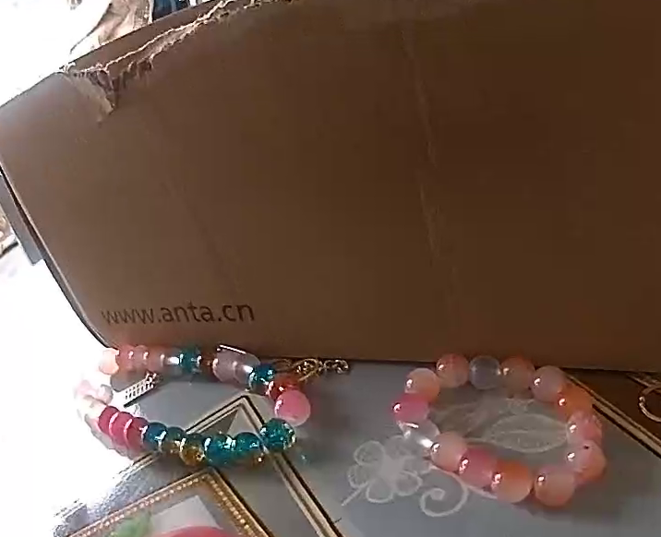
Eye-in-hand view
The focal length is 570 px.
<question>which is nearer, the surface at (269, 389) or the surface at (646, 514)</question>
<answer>surface at (646, 514)</answer>
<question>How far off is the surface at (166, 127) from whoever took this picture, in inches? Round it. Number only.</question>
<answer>6</answer>
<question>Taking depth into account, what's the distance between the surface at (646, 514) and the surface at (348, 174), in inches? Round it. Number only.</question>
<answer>4</answer>
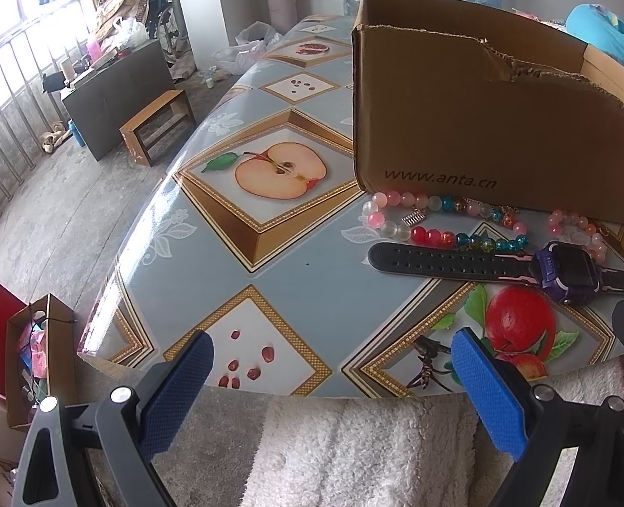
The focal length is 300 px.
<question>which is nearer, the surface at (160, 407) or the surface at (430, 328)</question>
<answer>surface at (160, 407)</answer>
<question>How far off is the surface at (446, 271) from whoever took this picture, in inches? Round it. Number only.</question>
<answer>6</answer>
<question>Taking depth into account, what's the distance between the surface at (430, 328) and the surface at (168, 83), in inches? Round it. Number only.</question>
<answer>63</answer>
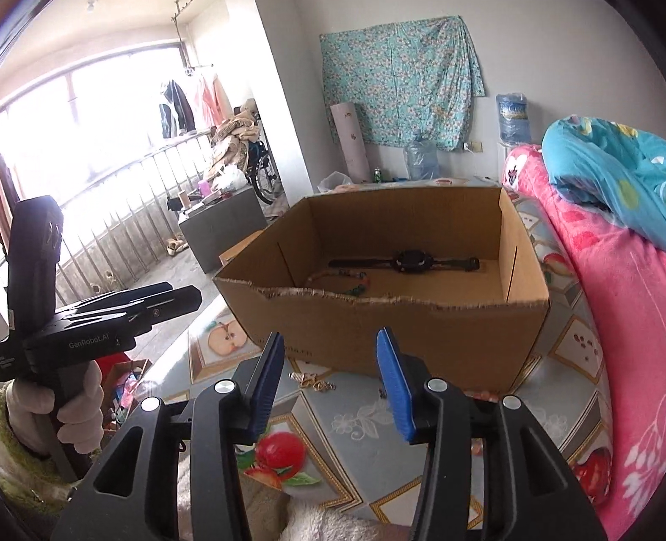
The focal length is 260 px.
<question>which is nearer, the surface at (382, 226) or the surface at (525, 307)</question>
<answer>surface at (525, 307)</answer>
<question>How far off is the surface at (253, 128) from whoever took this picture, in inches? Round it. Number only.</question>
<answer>76</answer>
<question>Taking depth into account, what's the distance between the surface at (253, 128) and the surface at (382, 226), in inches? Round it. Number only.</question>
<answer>81</answer>
